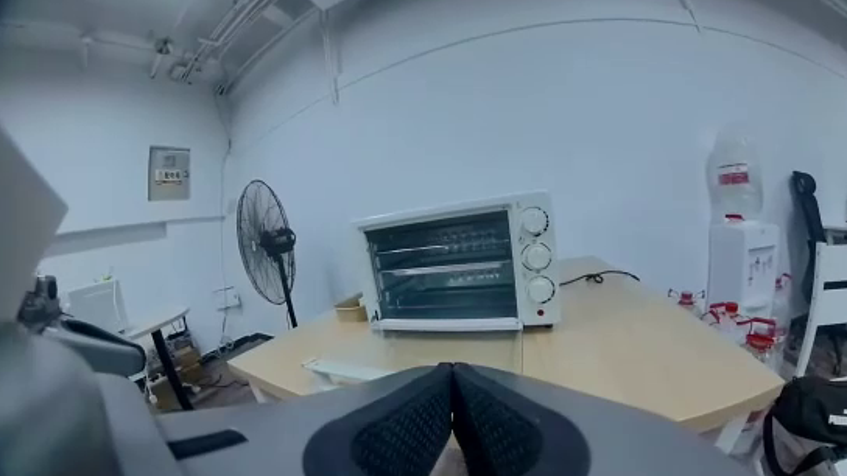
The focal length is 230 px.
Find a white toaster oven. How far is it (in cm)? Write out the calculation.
Position in the image: (458, 262)
Edge pixels: (450, 208), (469, 331)
Size in pixels = sqrt((469 - 450)^2 + (331 - 208)^2) = 124 px
Actual size: about 24.9 cm
Distance from the camera = focal length * actual size / size in pixels = 230 * 24.9 / 124 = 46.2 cm
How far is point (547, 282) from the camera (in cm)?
40.5
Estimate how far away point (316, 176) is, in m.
1.642
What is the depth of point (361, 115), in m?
1.473
